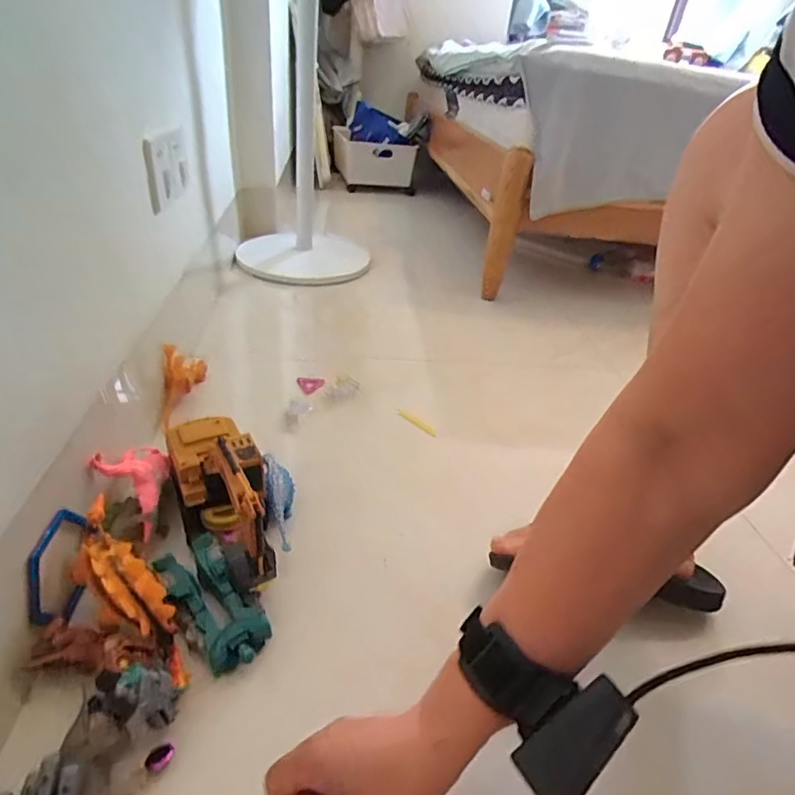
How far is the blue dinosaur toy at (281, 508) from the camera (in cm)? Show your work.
Opposite edges: (279, 463), (283, 550)
Real size ≈ 10.0 cm
Apparent size = sqrt((283 - 279)^2 + (550 - 463)^2) = 87 px
Focal length ≈ 500 px
Depth = focal length * real size / apparent size = 500 * 10.0 / 87 = 57.5 cm
